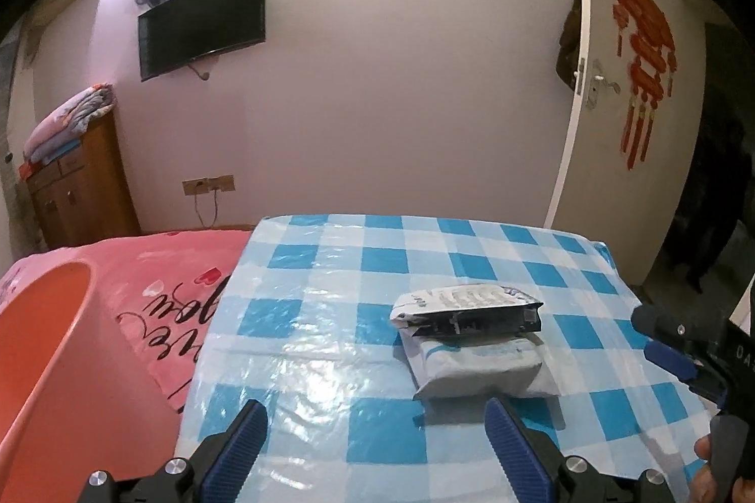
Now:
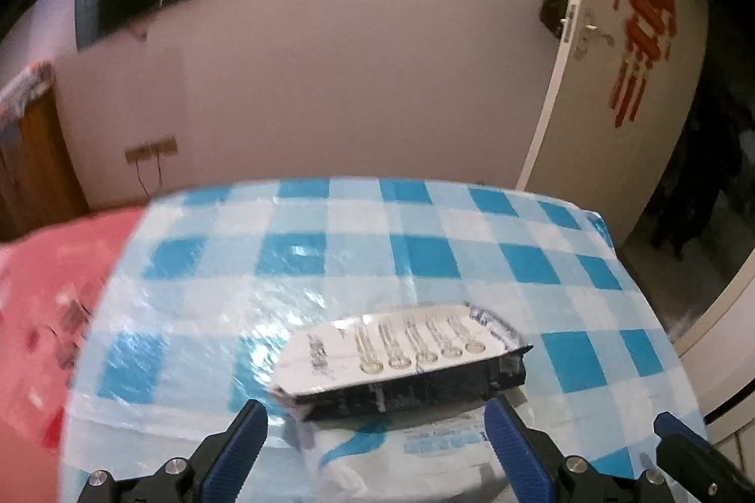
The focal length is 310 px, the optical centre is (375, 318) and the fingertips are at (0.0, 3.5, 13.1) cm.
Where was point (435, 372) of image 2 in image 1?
[488, 309]
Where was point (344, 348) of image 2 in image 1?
[434, 300]
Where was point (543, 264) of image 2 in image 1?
[555, 275]
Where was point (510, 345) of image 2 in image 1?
[530, 301]
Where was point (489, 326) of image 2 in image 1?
[516, 295]
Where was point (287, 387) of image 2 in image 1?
[406, 313]
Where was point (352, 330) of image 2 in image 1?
[436, 293]
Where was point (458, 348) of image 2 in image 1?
[499, 302]
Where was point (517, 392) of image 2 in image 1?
[536, 337]
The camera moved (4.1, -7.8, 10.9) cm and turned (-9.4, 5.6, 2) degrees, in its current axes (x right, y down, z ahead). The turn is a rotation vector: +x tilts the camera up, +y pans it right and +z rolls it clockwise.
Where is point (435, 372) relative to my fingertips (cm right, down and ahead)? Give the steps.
Match in image 1: (488, 309)
Lens distortion: small
With the camera's turn undone = (488, 309) rotated by (9.4, -5.6, -2) degrees = (455, 255)
Shift in y = 255 - 372 = -117 px
Pixels from centre = 255 - 318 = -63 px
Depth = (focal length * move down - pixels from centre * move ahead) / shift = (310 * (-7.8) - (-63) * 10.9) / (-117) = (-2418 - (-686.7)) / (-117) = -1731.3 / (-117) = 14.8 cm
Right of the camera = (x - centre x) * depth / focal length = (435 - 375) * 14.8 / 310 = 2.9 cm
Down from the camera = (y - centre y) * depth / focal length = (372 - 318) * 14.8 / 310 = 2.6 cm
Offset = (right, down, depth) - fingertips = (2.9, 2.6, 14.8) - (0.0, 3.5, 13.1) = (2.9, -0.9, 1.7) cm
If I closed now, would that point be between the fingertips? no
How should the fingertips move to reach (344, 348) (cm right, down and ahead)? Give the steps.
Match in image 1: (434, 300)
Lens distortion: small
With the camera's turn undone = (434, 300) rotated by (9.4, -5.6, -2) degrees = (402, 247)
Shift in y = 247 - 348 = -101 px
Pixels from centre = 247 - 318 = -71 px
Depth = (focal length * move down - pixels from centre * move ahead) / shift = (310 * (-7.8) - (-71) * 10.9) / (-101) = (-2418 - (-773.9)) / (-101) = -1644.1 / (-101) = 16.3 cm
Right of the camera = (x - centre x) * depth / focal length = (344 - 375) * 16.3 / 310 = -1.6 cm
Down from the camera = (y - centre y) * depth / focal length = (348 - 318) * 16.3 / 310 = 1.6 cm
Offset = (right, down, depth) - fingertips = (-1.6, 1.6, 16.3) - (0.0, 3.5, 13.1) = (-1.6, -1.9, 3.2) cm
If I closed now, would that point be between the fingertips? no
